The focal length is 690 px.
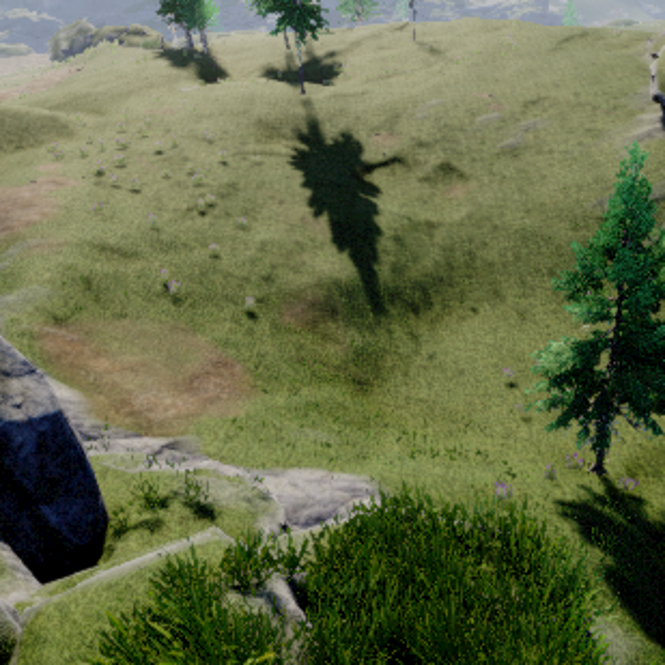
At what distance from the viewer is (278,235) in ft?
118

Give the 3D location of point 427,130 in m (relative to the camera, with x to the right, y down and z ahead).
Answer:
(6.22, -13.40, 44.73)

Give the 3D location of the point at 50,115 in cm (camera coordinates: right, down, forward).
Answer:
(-1996, -1548, 4781)

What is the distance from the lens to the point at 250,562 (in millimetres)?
8540

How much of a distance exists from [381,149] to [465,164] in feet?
18.7

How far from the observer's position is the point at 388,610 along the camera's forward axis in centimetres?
802

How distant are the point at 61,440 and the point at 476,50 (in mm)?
50304

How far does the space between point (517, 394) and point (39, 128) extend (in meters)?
37.3

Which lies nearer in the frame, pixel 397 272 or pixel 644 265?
pixel 644 265

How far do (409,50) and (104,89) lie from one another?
25738 mm

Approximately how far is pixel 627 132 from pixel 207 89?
30330 millimetres

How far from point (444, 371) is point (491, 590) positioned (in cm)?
2182

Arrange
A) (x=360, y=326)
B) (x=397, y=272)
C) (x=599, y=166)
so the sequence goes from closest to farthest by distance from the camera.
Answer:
(x=360, y=326) < (x=397, y=272) < (x=599, y=166)

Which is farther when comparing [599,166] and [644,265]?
[599,166]

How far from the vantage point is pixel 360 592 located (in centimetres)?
836

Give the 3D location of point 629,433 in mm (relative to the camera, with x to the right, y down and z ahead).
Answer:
(10452, 3496, 24577)

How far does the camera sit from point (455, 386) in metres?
29.1

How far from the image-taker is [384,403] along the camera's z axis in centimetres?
2893

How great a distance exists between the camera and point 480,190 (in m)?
39.4

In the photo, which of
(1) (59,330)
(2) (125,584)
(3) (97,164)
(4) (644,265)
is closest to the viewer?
(2) (125,584)

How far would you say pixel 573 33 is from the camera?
54.0 meters

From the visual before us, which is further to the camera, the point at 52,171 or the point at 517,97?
the point at 517,97

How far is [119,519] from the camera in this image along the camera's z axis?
540 inches
